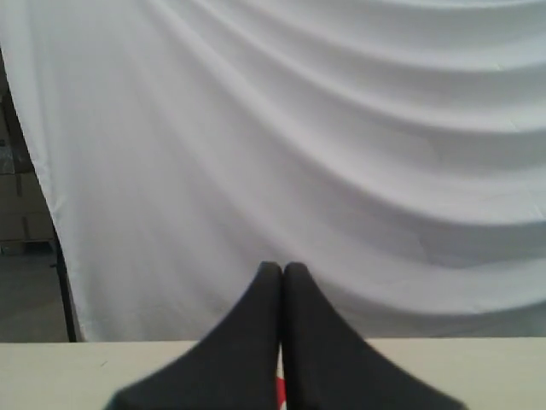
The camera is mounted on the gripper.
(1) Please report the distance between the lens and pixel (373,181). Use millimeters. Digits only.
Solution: 1255
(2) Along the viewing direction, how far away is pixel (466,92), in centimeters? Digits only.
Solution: 118.9
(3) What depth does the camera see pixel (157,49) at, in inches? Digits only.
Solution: 47.2
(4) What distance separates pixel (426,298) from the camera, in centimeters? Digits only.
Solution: 131.5
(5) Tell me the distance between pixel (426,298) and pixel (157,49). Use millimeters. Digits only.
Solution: 1096
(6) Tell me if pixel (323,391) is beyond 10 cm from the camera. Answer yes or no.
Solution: no
